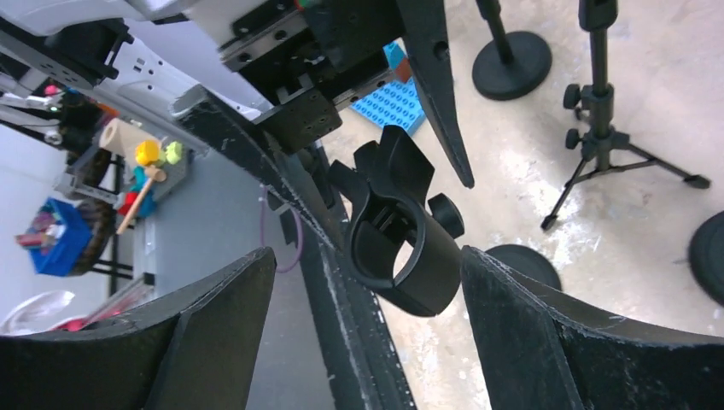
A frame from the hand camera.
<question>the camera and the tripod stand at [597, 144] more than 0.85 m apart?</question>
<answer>no</answer>
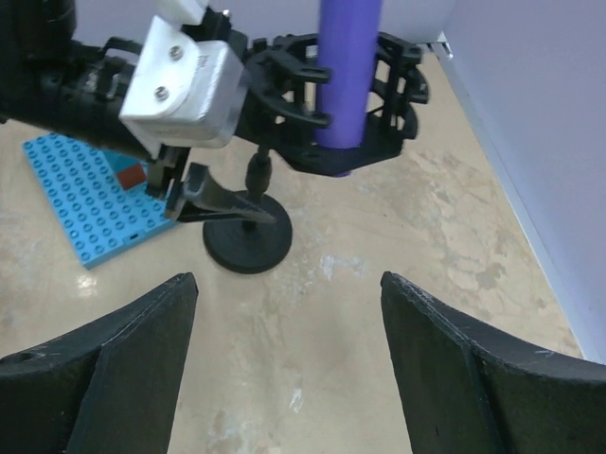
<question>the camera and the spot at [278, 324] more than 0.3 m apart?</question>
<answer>yes</answer>
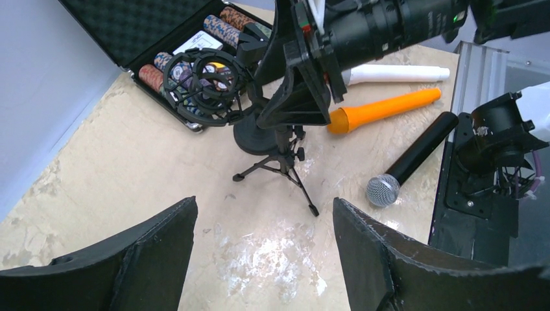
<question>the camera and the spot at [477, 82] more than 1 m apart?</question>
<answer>no</answer>
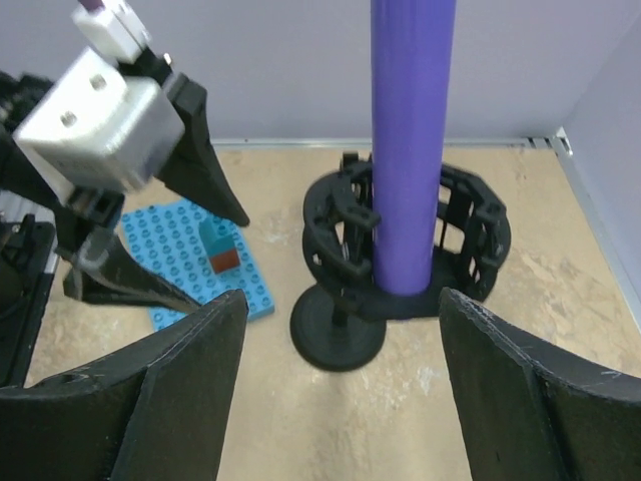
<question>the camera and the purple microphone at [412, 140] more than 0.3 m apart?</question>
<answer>no</answer>
